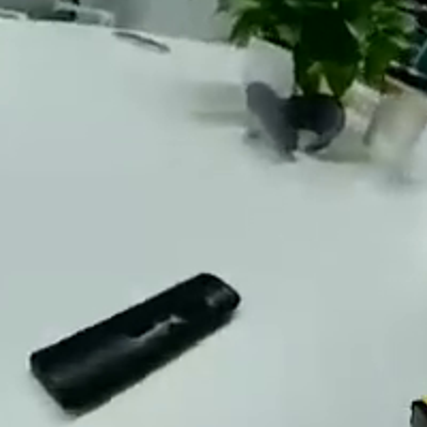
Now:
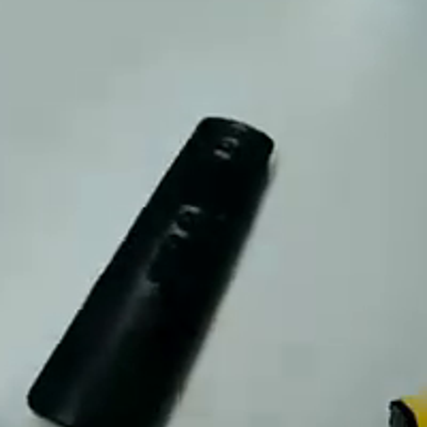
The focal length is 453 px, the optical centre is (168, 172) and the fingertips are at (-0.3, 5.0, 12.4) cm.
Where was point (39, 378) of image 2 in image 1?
[44, 349]
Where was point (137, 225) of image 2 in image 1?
[131, 310]
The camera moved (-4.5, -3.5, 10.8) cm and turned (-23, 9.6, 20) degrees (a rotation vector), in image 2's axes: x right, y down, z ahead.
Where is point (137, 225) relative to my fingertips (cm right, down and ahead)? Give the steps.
Same point in image 1: (131, 310)
Lens distortion: too large to triangulate
Depth by eye ≈ 18.0 cm
Right of the camera = (x − centre x) × depth / focal length = (137 − 168) × 18.0 / 453 = -1.2 cm
Down from the camera = (y − centre y) × depth / focal length = (225 − 172) × 18.0 / 453 = 2.1 cm
Offset = (right, down, depth) − fingertips = (-1.2, 2.1, 18.0) − (-0.3, 5.0, 12.4) = (-0.9, -2.9, 5.6) cm
Between the fingers? no
